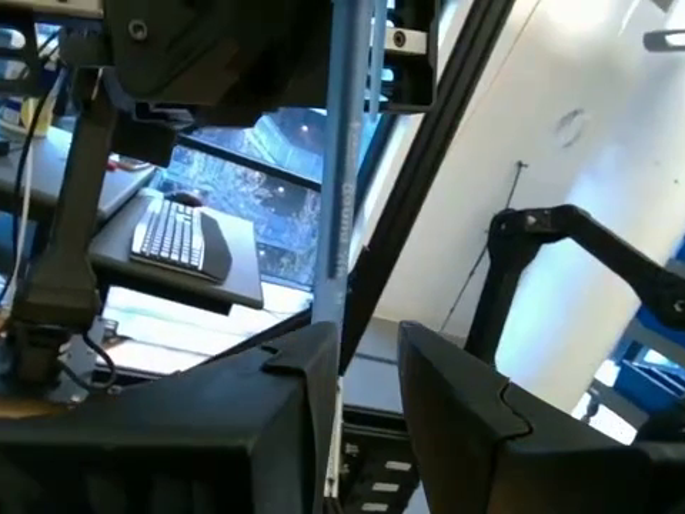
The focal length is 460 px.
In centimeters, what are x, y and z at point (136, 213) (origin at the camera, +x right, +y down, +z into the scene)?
(-47.5, -10.0, 103.1)

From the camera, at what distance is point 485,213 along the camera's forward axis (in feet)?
11.09

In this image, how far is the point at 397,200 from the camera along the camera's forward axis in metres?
0.58

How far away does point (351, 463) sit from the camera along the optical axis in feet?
2.34

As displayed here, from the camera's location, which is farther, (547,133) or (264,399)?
(547,133)

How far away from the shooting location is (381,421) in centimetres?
75.8

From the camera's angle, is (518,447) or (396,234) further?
(396,234)

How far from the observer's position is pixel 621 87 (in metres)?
3.02

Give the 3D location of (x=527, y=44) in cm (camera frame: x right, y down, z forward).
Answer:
(110.1, -126.9, 284.2)

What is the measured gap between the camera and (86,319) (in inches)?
19.81

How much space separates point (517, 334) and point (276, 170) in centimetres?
198.7

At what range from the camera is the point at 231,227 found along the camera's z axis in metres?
1.25

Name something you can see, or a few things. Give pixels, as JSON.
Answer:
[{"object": "pen", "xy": [341, 170]}]

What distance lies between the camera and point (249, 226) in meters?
1.35

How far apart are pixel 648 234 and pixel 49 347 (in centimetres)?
338.0

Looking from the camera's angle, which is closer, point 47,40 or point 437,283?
point 47,40

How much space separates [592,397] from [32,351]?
13.166 feet

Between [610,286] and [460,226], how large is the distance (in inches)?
39.75
